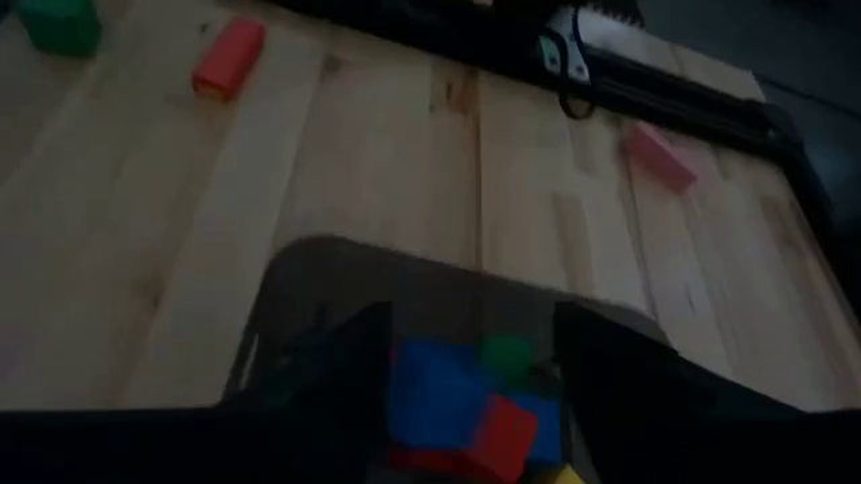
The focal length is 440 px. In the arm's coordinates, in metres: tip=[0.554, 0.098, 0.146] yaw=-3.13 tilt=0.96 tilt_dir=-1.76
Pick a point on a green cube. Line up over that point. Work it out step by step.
Green cube: at (61, 22)
Where the gripper would land: (377, 425)
Offset right in the picture ≈ -0.220 m
Offset up in the picture ≈ 0.213 m
Picture right, in the arm's axes = (cos(yaw), sin(yaw)) = (cos(-3.13), sin(-3.13)) = (-1.000, -0.012)
Picture up, in the arm's axes = (-sin(yaw), cos(yaw)) = (0.012, -1.000)
Move = offset right × picture right + offset up × picture up = -0.220 × (-1.000, -0.012) + 0.213 × (0.012, -1.000) = (0.223, -0.210) m
New position = tip + move = (0.554, 0.098) + (0.223, -0.210) = (0.777, -0.112) m
Distance to move = √(0.223² + (-0.210)²) = 0.306 m
Lined up already (within 0.02 m)? 0.306 ≥ 0.02, so no
